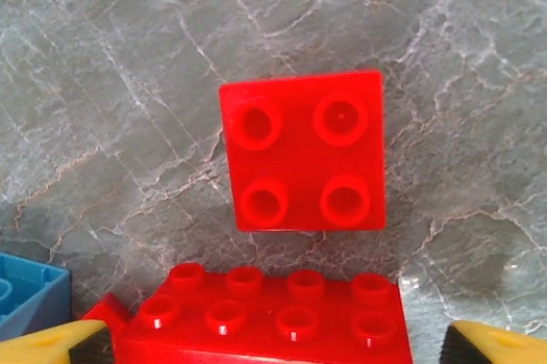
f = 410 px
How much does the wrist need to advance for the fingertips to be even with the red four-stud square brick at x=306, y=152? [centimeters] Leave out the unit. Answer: 0.7
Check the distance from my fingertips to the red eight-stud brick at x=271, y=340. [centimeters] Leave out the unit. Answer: 0.8
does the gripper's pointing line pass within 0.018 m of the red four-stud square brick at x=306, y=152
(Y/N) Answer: N
